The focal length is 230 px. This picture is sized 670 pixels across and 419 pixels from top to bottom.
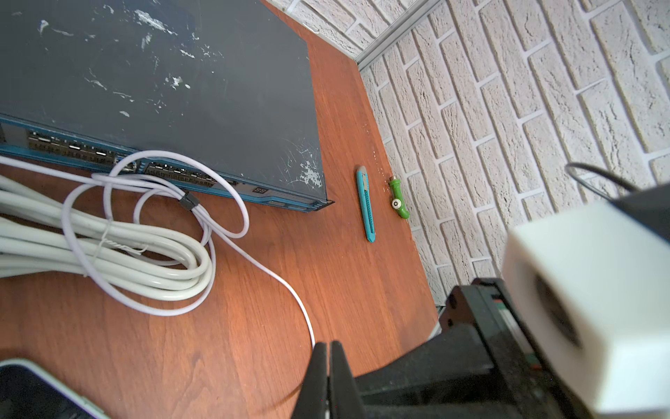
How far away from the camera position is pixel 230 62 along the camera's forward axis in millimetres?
266

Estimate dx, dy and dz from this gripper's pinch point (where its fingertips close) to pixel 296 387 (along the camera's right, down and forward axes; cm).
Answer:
(-3.9, 13.5, 17.2)

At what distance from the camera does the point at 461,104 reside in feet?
1.99

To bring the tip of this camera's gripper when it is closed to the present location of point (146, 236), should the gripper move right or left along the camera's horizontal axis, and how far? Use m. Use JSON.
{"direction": "left", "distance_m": 0.144}

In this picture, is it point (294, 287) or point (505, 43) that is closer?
point (294, 287)

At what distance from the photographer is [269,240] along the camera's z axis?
0.962 ft

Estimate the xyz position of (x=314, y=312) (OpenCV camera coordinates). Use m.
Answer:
(-0.022, 0.124, 0.314)

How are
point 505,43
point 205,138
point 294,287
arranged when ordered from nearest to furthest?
point 205,138 → point 294,287 → point 505,43

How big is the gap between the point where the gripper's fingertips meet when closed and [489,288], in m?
0.09

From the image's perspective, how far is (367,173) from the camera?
1.727ft

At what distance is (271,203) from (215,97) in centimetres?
12.5

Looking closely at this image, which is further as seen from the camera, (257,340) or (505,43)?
(505,43)

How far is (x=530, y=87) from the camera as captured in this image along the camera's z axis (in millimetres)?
517

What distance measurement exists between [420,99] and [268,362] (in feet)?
2.28

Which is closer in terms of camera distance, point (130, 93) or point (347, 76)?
point (130, 93)

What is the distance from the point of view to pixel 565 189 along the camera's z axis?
50.0 cm

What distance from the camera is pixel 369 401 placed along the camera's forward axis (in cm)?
9.7

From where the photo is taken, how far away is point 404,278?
1.695 ft

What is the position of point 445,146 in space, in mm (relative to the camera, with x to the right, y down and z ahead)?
(311, -170, 639)

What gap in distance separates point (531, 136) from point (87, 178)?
734 millimetres

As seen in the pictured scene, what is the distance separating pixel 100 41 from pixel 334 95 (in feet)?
1.34

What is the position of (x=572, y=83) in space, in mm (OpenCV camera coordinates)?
(494, -249, 479)

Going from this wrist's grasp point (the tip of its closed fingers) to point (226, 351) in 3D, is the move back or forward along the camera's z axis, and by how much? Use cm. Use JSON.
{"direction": "forward", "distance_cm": 13.1}

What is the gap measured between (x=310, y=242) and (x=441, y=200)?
0.47 meters

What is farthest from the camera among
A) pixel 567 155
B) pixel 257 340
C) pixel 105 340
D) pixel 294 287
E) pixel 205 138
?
pixel 567 155

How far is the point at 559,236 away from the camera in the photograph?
0.200ft

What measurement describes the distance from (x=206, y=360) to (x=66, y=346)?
95mm
